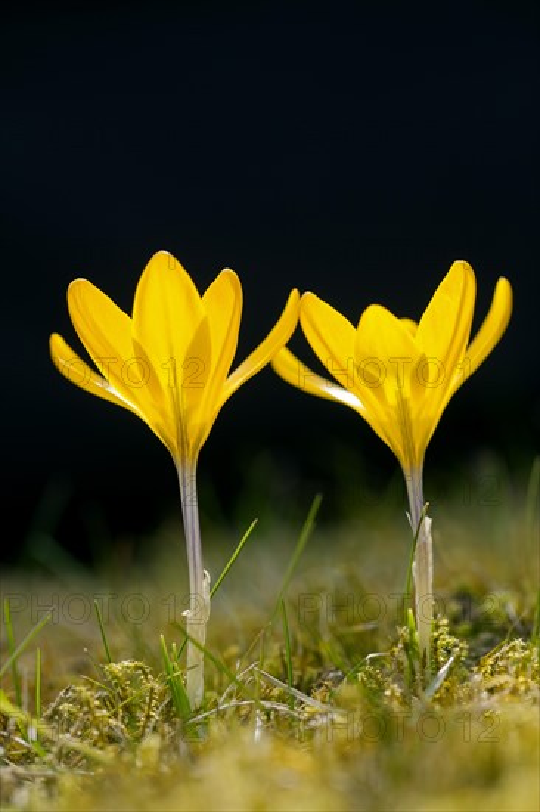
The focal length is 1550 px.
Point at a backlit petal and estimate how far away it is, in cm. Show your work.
Location: (388, 380)
Edges: (376, 304), (405, 465)
Span in the image = sqrt((405 - 376)^2 + (465 - 304)^2) = 164 px
Real span: about 3.4 cm
Depth = focal length * real span / span in the image = 1550 * 3.4 / 164 = 32.1 cm
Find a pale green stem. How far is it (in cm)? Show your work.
Location: (195, 580)
Edges: (189, 462), (198, 704)
Span in the image = sqrt((198 - 189)^2 + (704 - 462)^2) = 242 px
Real span: about 5.0 cm
Depth = focal length * real span / span in the image = 1550 * 5.0 / 242 = 32.0 cm
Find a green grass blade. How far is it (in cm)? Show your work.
Location: (298, 548)
Edges: (272, 617), (320, 493)
Span in the image = sqrt((320 - 272)^2 + (617 - 493)^2) = 133 px
Real span: about 2.9 cm
Depth = focal length * real span / span in the image = 1550 * 2.9 / 133 = 33.8 cm
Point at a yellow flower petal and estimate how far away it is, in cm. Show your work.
Location: (443, 346)
Edges: (421, 448), (461, 262)
Span in the image = sqrt((461 - 421)^2 + (448 - 262)^2) = 190 px
Real span: about 3.9 cm
Depth = focal length * real span / span in the image = 1550 * 3.9 / 190 = 31.8 cm
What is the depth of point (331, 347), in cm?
32.8
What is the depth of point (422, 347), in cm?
32.2
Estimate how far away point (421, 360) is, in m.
0.317
